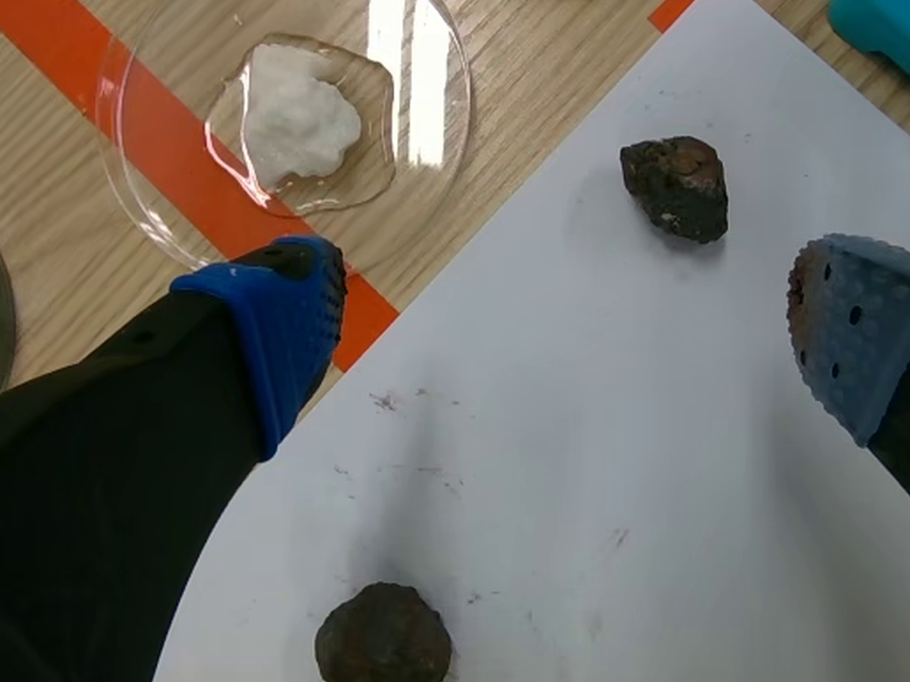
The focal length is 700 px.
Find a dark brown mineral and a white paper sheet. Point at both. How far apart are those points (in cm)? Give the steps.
Dark brown mineral: pixel (384, 638), depth ≈ 14.4 cm
White paper sheet: pixel (583, 446), depth ≈ 16.4 cm
Gap across the image ≈ 5.6 cm
Depth gap = 16.4 - 14.4 = 2.0 cm
Straight-line distance = √(gap across the image² + depth gap²) = √(5.6² + 2.0²) = 5.9 cm
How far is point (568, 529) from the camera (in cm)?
16.2
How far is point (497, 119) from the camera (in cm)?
17.3
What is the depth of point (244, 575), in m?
0.164
